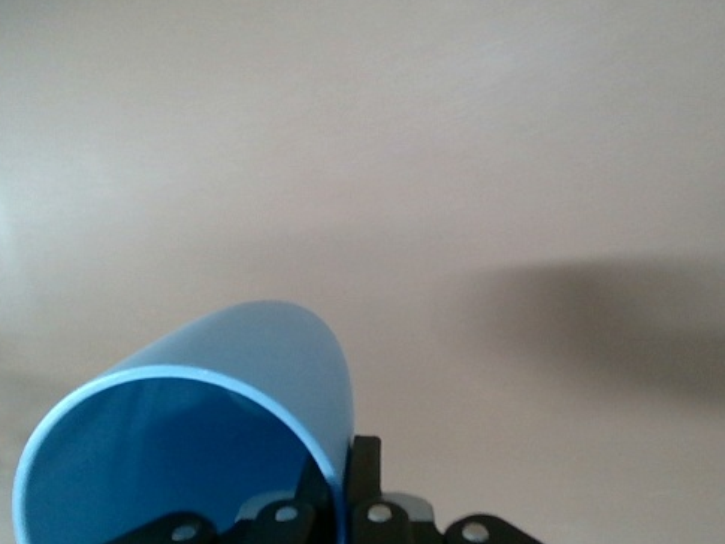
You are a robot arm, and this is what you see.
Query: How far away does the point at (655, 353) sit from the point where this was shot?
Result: 295 millimeters.
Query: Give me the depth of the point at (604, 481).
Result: 329 millimeters.
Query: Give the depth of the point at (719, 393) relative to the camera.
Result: 283 millimeters.
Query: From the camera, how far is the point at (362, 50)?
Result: 345 millimeters.
